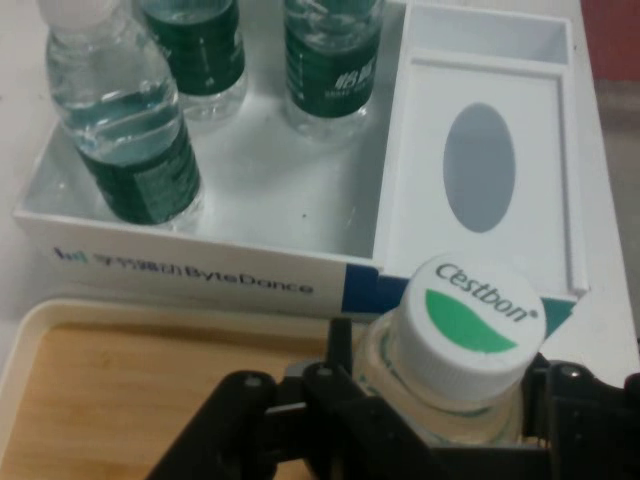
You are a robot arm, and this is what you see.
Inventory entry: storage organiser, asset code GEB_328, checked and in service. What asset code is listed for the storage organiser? The asset code listed is GEB_328.
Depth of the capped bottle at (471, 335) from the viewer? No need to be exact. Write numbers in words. five inches
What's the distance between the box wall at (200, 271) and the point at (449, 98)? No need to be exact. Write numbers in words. seven inches
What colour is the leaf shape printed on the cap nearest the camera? The leaf shape is green.
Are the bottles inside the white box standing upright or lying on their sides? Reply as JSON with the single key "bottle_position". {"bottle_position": "upright"}
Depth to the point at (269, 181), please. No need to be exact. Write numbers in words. seventeen inches
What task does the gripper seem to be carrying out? The gripper seems to be picking up or placing a bottle.
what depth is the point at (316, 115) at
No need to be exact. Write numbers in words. sixteen inches
